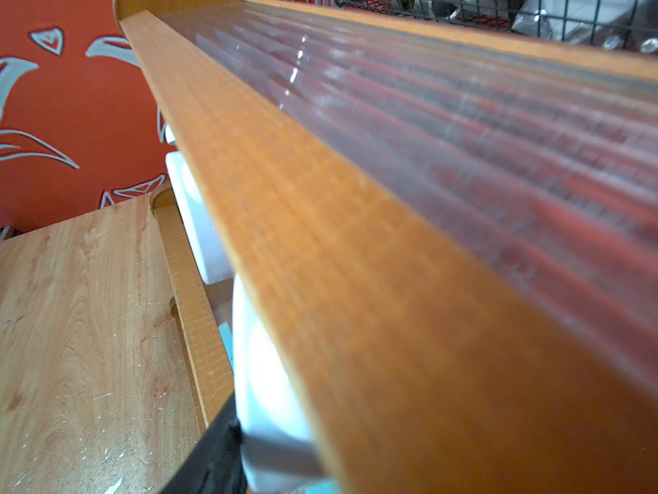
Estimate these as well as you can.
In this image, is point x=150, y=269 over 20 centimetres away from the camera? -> Yes
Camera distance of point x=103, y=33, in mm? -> Close to 443 millimetres.
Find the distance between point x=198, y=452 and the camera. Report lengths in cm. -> Approximately 6.5 centimetres.
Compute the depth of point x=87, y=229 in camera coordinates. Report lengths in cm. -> Close to 50.8 centimetres.
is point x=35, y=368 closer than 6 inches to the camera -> No
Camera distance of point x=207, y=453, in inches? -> That's 2.5 inches.
